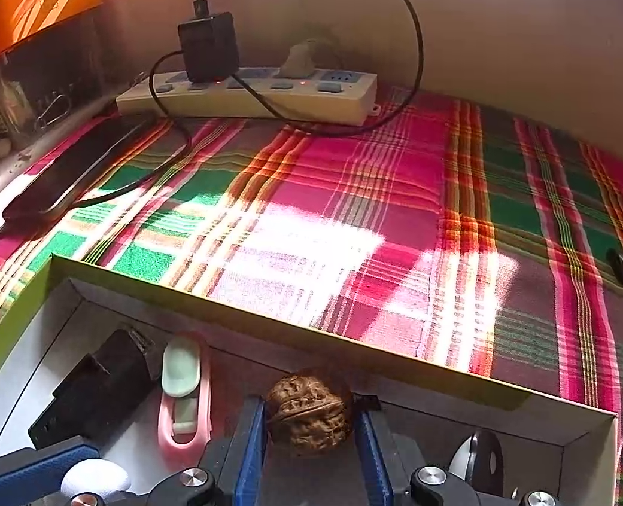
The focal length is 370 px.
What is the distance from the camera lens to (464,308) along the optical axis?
15.9 cm

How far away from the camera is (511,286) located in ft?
0.55

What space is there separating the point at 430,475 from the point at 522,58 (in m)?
0.38

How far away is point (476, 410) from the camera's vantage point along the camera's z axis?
4.19 inches

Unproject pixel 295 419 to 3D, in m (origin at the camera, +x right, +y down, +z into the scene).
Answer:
(-0.005, 0.049, 0.101)

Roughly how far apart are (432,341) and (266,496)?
0.09 meters

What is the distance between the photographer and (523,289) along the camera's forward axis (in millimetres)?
166

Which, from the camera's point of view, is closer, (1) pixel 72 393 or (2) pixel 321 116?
(1) pixel 72 393

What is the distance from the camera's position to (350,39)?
34.8 cm

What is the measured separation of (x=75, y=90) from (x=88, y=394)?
1.549 feet

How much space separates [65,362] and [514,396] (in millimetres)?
186

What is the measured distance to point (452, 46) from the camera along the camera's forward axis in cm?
31.4

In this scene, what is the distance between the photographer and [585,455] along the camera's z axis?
0.09 meters

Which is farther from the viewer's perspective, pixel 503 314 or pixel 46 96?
pixel 46 96

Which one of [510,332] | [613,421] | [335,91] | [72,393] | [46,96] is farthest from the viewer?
[46,96]

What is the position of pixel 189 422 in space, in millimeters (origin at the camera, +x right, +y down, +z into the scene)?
(-40, 53, 104)

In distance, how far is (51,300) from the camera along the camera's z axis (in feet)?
0.48

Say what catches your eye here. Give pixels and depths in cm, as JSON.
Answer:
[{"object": "power strip", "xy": [290, 100], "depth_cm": 28.4}, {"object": "phone", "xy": [89, 171], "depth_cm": 24.4}, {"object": "brown walnut", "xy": [309, 416], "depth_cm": 10.1}]
